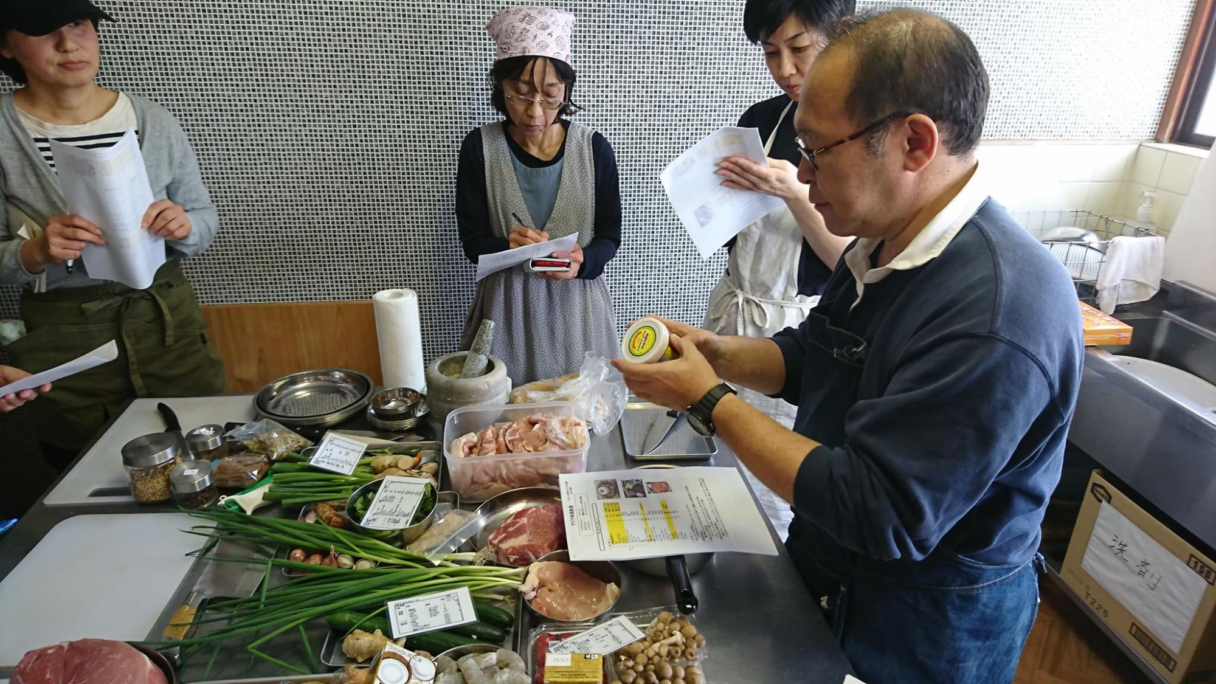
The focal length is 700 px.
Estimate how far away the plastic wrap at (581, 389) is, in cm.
173.6
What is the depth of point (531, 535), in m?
1.295
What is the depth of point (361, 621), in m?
1.104
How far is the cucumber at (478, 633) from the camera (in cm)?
111.6
